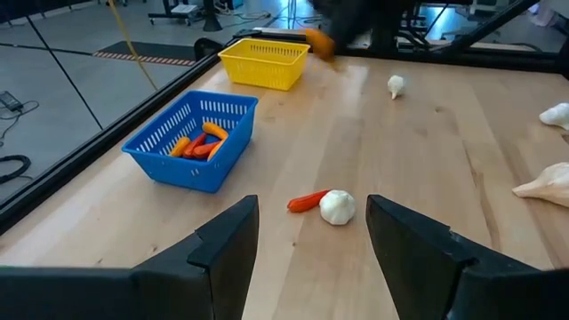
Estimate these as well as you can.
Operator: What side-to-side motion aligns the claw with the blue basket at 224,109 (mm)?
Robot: 102 left
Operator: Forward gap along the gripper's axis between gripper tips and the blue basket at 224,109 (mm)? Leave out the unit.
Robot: 326
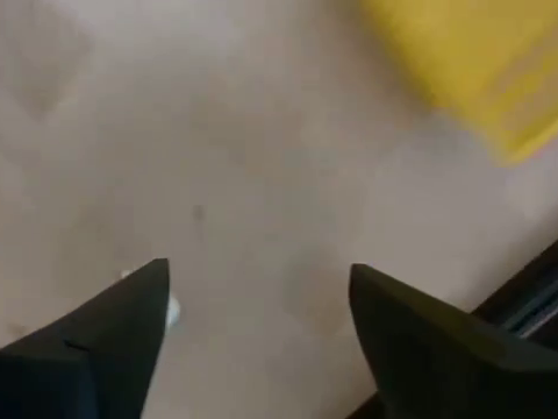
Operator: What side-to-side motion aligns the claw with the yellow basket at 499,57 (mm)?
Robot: 132 right
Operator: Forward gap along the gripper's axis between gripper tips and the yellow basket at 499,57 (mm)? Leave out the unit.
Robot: 118
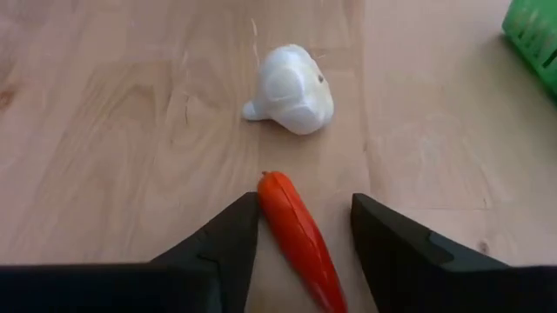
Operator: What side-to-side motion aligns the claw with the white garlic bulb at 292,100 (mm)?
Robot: 6 left
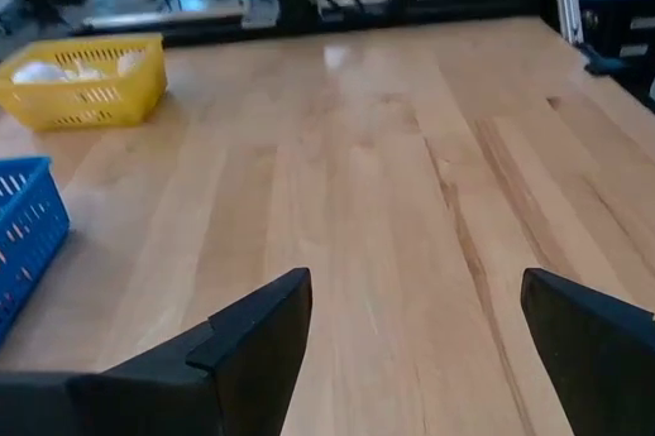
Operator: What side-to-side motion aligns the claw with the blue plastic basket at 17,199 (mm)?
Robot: 245 left
